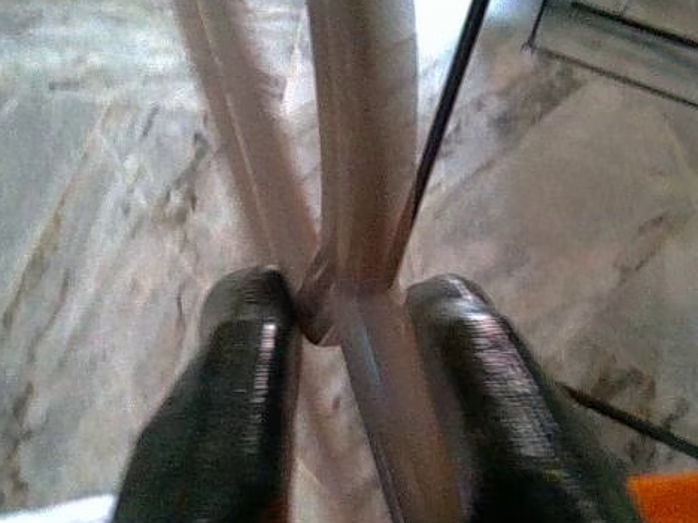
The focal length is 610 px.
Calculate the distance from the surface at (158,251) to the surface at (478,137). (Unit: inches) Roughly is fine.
Roughly 22 in
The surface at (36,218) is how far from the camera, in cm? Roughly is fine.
Roughly 95 cm
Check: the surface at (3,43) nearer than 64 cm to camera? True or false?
False
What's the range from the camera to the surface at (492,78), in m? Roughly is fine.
Roughly 1.12 m
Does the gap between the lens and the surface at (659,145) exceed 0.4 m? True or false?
True
